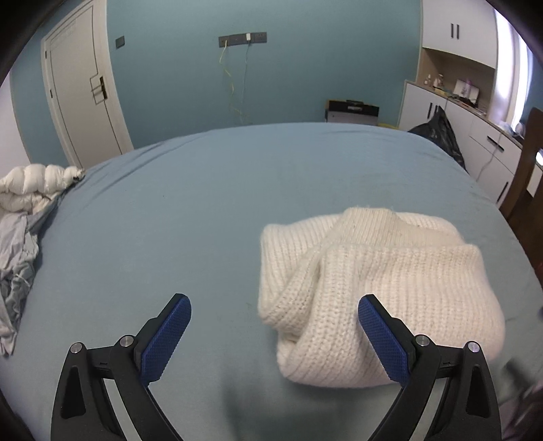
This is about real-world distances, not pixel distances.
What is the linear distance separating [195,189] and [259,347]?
1.084 ft

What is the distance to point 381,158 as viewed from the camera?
0.509 metres

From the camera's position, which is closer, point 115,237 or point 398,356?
point 398,356

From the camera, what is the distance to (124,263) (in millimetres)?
283

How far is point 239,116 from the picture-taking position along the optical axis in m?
1.420

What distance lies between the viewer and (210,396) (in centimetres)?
16.7

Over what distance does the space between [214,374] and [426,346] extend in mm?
210

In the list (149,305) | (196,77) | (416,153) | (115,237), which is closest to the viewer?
(149,305)

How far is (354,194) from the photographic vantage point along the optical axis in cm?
38.6

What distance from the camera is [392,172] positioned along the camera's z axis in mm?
460

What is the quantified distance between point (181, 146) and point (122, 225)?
1.126ft

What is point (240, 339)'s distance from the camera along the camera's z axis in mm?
215

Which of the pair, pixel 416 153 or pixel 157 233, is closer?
pixel 157 233

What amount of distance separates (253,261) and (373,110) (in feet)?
5.702

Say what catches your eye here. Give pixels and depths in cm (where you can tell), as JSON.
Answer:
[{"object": "folded white knit sweater", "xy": [373, 288]}, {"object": "blue bed sheet", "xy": [170, 221], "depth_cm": 34.8}]

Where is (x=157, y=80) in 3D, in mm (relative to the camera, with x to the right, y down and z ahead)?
(-882, -1162, 1097)

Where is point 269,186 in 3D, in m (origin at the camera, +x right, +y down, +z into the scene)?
(-0.009, -0.092, 0.406)

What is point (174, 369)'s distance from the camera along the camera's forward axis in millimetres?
185
